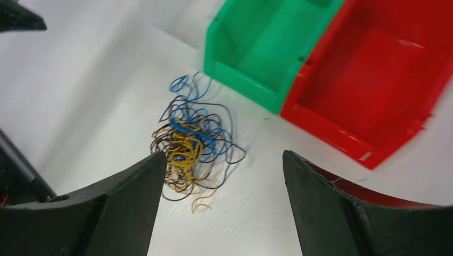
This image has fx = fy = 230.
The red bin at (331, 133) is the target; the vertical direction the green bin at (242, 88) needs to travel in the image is down.
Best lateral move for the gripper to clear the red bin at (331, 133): left.
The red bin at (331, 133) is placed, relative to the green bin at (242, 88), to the right in this shot.
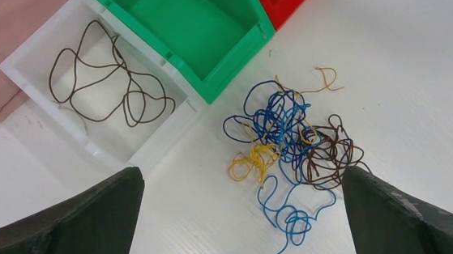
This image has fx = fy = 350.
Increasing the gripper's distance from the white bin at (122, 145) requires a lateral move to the right.
